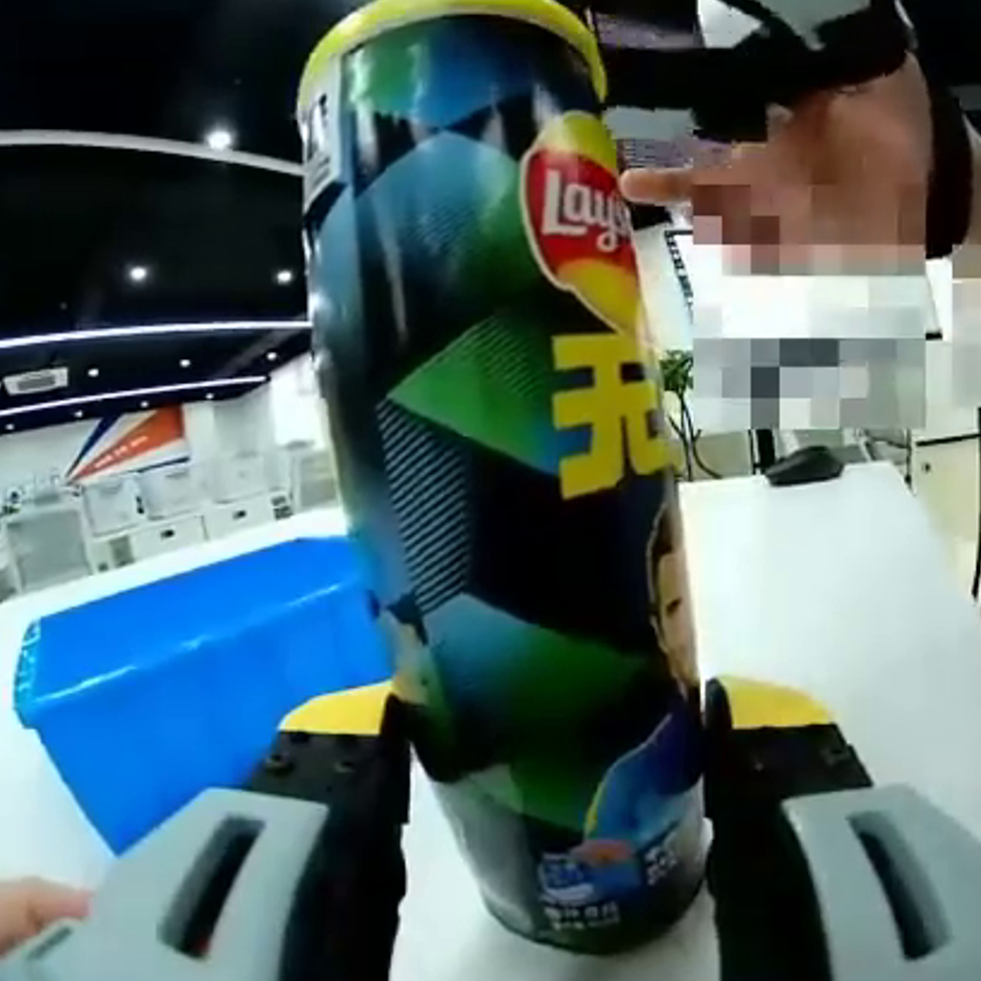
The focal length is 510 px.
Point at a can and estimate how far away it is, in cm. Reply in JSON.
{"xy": [478, 322], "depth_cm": 6.7}
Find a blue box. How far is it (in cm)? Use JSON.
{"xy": [207, 651], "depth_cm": 14.2}
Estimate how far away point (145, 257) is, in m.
2.86
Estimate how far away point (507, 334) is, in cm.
6.8
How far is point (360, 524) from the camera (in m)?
0.08
